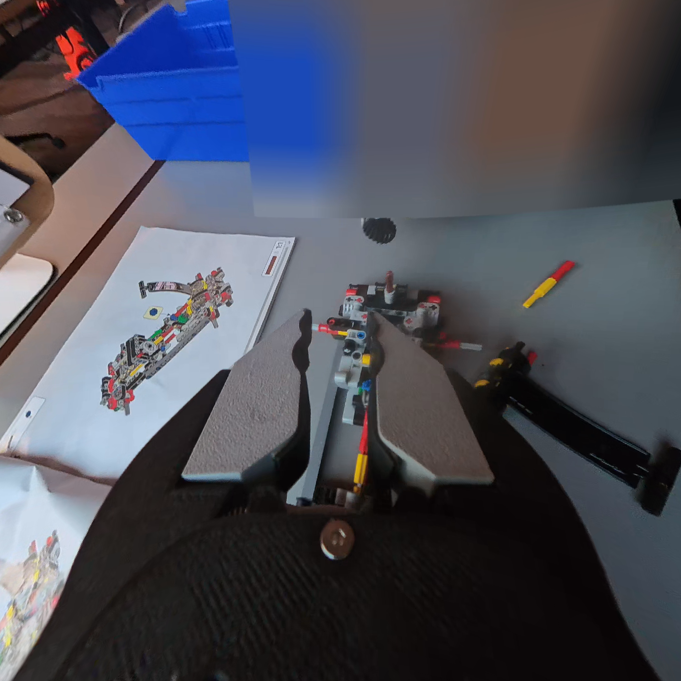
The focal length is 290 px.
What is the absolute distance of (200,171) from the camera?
0.384 metres

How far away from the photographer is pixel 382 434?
0.072m

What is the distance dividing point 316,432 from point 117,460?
154 millimetres

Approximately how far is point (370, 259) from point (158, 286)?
218mm

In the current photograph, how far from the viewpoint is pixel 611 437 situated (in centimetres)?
17.5

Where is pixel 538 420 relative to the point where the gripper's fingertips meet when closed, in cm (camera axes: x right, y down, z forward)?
(12.7, 6.6, 3.1)

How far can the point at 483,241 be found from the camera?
0.851 feet

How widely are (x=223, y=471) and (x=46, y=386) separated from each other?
30.8cm

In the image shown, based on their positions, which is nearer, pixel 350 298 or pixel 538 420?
pixel 538 420

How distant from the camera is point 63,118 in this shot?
2129 millimetres

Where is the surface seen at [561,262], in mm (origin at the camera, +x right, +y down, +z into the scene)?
(184, -65, 237)

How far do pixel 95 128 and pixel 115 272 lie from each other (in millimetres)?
2616

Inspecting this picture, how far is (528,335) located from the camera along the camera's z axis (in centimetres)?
21.4

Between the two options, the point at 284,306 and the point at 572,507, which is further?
the point at 284,306

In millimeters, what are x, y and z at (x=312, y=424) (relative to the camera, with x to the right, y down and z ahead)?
(-21, 62, 211)

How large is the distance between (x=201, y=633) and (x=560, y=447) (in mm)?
212

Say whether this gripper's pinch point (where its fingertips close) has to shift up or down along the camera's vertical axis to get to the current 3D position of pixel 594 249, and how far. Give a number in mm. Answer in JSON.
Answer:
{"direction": "up", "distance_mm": 61}

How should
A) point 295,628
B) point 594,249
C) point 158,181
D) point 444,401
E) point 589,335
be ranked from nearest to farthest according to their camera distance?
point 295,628
point 444,401
point 589,335
point 594,249
point 158,181

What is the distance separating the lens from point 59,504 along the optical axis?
18.6cm

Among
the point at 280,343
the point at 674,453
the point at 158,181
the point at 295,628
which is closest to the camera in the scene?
the point at 295,628

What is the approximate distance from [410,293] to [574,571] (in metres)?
0.190

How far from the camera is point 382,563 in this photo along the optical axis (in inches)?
1.85

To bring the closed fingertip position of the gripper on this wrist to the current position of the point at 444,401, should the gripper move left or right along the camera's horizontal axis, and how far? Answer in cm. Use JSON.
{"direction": "right", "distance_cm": 3.0}

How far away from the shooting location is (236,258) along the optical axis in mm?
296

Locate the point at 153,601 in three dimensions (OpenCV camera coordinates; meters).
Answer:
(-0.028, 0.039, 0.043)

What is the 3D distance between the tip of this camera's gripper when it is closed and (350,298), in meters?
0.078

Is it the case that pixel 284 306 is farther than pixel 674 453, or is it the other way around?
pixel 284 306
